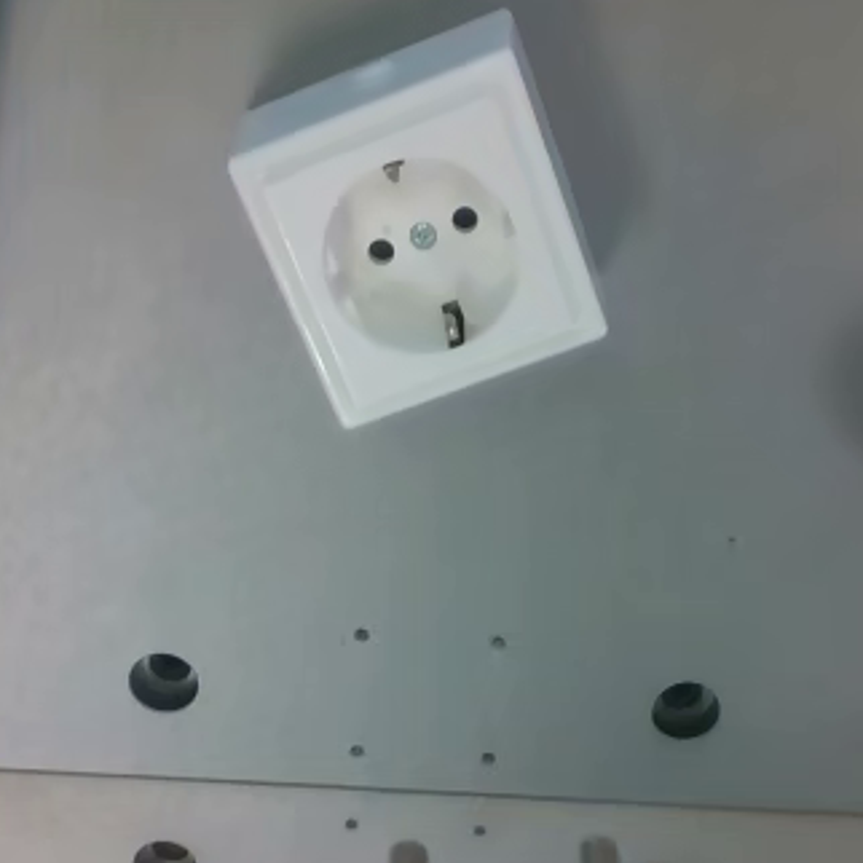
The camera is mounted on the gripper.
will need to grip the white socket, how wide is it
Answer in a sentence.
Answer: From the image, the width of the white socket is estimated at 6.1 cm.
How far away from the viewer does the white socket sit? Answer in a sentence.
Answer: In this image, the depth of the white socket is roughly 33.5 cm.
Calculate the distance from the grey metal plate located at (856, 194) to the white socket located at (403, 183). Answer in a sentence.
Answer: From the grey metal plate located at (856, 194) to the white socket located at (403, 183) it is 11.1 cm.
